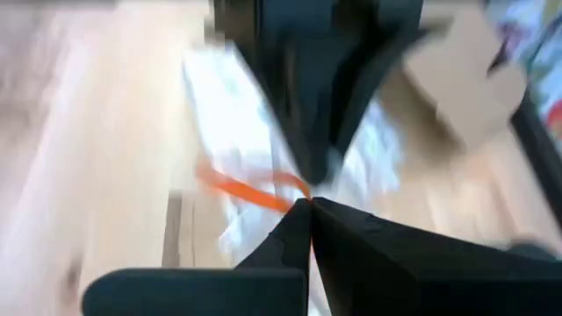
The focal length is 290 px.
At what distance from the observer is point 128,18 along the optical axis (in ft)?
0.863

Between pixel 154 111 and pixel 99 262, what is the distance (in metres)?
0.117

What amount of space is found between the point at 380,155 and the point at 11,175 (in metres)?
0.280

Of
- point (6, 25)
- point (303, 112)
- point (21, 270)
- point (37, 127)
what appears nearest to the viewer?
point (303, 112)

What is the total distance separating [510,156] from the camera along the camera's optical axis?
30.3 cm

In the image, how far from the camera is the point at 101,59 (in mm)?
239

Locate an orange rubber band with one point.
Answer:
[250,190]

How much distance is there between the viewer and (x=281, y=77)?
0.100 meters

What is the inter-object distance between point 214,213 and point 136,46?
0.553ft

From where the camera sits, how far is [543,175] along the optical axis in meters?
0.292

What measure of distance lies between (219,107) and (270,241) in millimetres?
194

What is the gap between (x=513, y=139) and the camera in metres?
0.316

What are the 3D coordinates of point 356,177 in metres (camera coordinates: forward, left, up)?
(0.246, -0.064, -0.016)

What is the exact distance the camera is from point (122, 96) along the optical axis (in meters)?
0.229

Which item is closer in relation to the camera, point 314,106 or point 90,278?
point 314,106

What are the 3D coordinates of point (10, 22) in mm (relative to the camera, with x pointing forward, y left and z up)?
(234, 225, 113)

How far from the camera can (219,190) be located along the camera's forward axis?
0.704 ft

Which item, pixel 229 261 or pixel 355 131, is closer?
pixel 355 131
